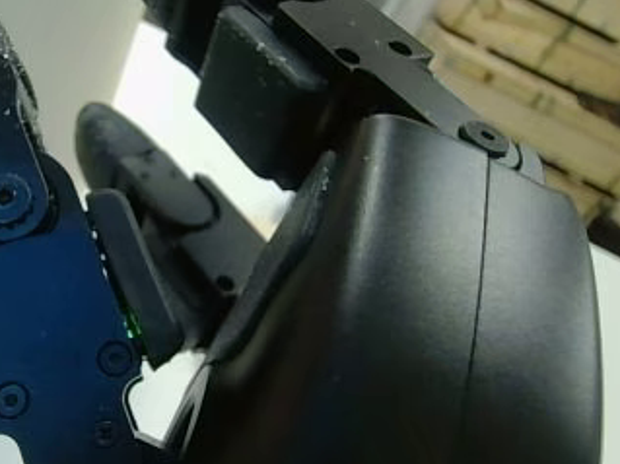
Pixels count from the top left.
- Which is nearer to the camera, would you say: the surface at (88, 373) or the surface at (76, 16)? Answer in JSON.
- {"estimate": "surface at (88, 373)"}
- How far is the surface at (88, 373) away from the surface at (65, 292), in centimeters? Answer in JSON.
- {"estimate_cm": 1.1}
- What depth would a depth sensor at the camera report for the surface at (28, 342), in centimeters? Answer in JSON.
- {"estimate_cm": 6.8}
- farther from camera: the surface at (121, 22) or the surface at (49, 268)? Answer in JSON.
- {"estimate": "surface at (121, 22)"}
